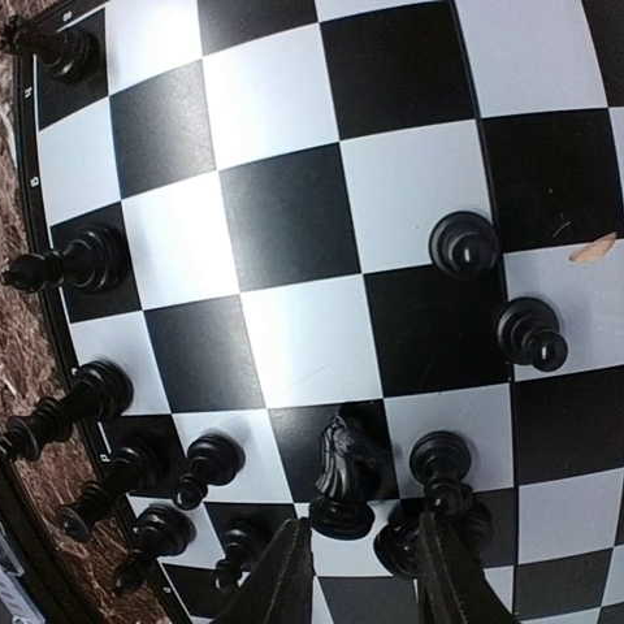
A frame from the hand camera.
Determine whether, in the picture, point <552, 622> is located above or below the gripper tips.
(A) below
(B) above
A

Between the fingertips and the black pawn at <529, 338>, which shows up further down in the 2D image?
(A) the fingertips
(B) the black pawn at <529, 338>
A

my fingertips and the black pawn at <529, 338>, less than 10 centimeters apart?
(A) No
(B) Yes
B

